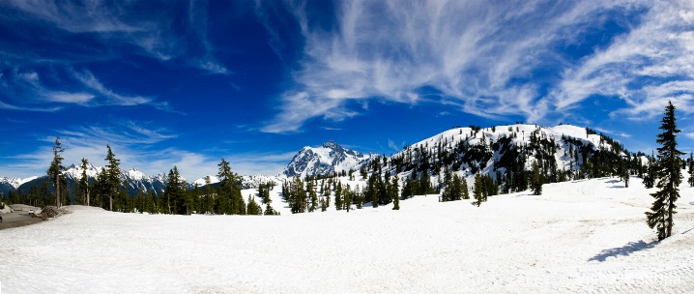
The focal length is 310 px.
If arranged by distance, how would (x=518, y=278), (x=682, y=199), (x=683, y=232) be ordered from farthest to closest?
1. (x=682, y=199)
2. (x=683, y=232)
3. (x=518, y=278)

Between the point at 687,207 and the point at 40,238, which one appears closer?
the point at 40,238

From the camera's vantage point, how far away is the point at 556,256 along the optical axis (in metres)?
27.0

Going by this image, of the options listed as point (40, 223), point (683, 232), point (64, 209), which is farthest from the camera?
point (64, 209)

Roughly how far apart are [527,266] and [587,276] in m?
4.51

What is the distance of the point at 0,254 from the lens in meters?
19.7

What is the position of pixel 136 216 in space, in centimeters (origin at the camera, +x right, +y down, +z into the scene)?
(-3444, 1132, 5128)

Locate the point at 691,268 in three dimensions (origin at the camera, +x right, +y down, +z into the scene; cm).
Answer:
(2067, 728, 1878)

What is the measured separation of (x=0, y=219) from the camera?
128ft

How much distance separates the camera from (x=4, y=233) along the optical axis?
2983 centimetres

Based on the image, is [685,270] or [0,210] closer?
[685,270]

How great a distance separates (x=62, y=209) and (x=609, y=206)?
104 m

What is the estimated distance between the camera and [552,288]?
65.2 ft

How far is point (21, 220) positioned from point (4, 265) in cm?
3298

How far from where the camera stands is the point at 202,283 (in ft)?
67.2

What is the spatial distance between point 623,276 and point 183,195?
83.3 meters

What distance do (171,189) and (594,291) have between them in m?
83.7

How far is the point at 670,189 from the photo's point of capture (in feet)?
91.6

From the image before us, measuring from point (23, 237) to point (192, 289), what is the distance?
20944 millimetres

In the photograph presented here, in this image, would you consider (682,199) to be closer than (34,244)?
No

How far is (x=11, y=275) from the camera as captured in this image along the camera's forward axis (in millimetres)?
15578

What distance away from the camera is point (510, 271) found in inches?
957

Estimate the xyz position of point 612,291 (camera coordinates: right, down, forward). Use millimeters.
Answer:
(15495, 8439, 18281)
